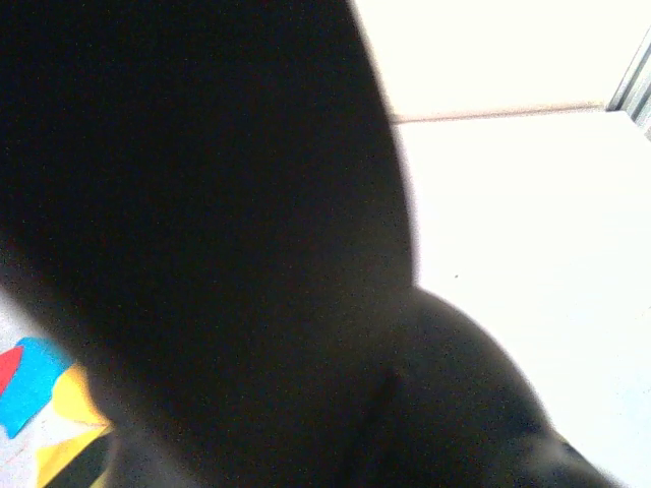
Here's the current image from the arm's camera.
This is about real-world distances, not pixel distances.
Tell me how far it is between the spot at pixel (23, 456) and the spot at pixel (410, 56).
roughly 49.5 cm
Please determine how far apart the spot at pixel (524, 71) and the spot at pixel (458, 137) are.
roughly 11.2 cm
Give me the depth of the spot at pixel (458, 137).
roughly 45.5 cm
hey which is further back, the spot at pixel (23, 456) or the spot at pixel (410, 56)
the spot at pixel (410, 56)
Let me know the depth of the spot at pixel (524, 71).
roughly 46.1 cm
Next, the distance between the spot at pixel (434, 286) and the spot at pixel (527, 47).
roughly 30.8 cm
depth of the spot at pixel (434, 286)
roughly 32.9 cm
